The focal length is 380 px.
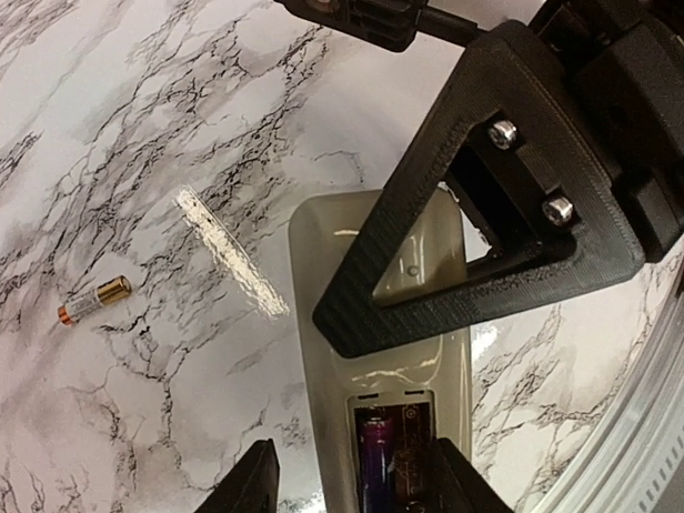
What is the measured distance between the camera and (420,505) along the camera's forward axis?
0.097m

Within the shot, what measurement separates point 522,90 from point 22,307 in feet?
0.805

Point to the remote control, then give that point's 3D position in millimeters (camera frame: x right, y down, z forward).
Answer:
(320, 278), at (-6, 6, 98)

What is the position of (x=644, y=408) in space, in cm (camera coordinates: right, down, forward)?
(22.3, 11.1, 19.8)

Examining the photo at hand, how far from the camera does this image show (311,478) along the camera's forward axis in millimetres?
165

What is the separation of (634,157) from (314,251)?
83 millimetres

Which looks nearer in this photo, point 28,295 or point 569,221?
point 569,221

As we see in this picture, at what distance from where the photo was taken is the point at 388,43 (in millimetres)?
109

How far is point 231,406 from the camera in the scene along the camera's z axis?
0.167 m

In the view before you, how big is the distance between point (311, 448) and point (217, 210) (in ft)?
0.423

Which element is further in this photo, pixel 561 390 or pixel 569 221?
pixel 561 390

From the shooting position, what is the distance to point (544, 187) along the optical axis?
0.073m

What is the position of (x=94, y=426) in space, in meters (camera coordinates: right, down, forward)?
(-0.130, 0.088, 0.153)

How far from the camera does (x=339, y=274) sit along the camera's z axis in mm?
88

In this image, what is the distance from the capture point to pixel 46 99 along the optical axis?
183 mm

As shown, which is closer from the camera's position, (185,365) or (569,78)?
(569,78)

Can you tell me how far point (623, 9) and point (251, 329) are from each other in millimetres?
183

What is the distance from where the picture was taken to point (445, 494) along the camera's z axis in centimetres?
7.2
